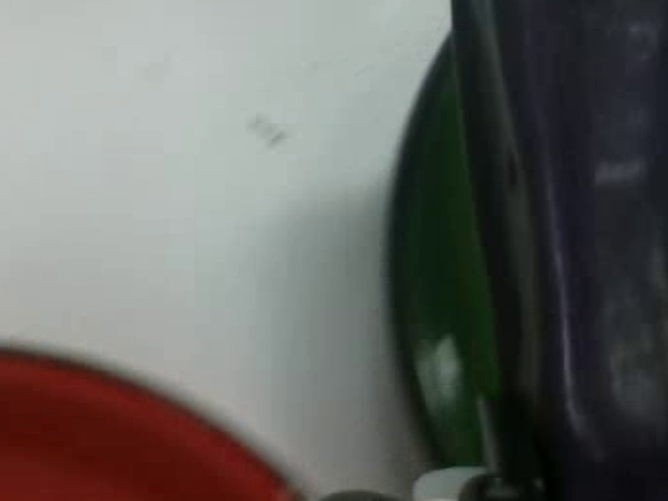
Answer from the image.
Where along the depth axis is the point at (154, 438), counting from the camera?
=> 26.7 centimeters
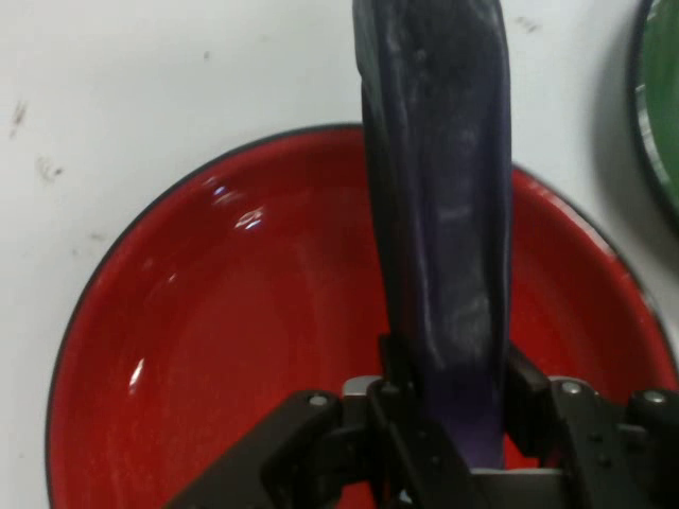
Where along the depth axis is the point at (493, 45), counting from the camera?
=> 14.3 centimeters
